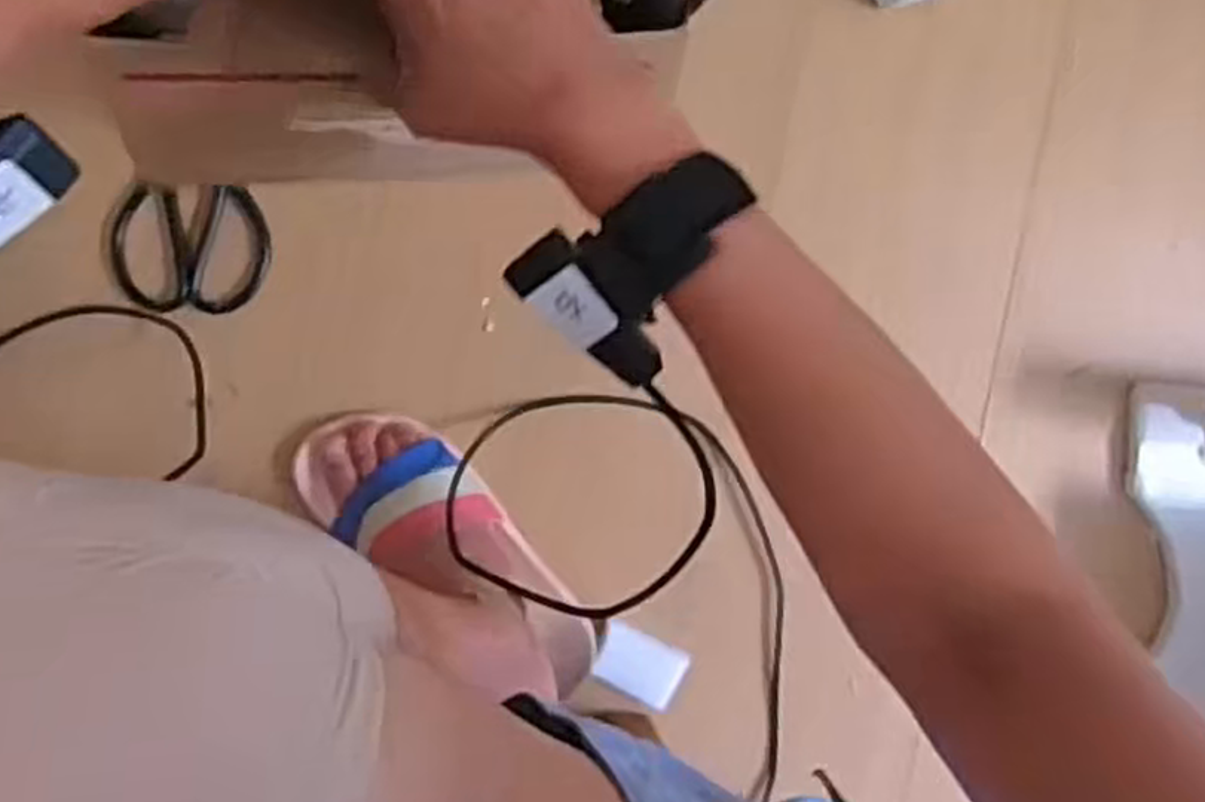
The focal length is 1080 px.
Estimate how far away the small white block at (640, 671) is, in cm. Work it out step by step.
Opposite edges: (598, 643), (682, 684)
Actual span ≈ 6.6 cm
Span in the image = √((682 − 598)² + (684 − 643)²) = 93 px
Depth = focal length × actual span ÷ span in the image = 1080 × 6.6 ÷ 93 = 76.6 cm
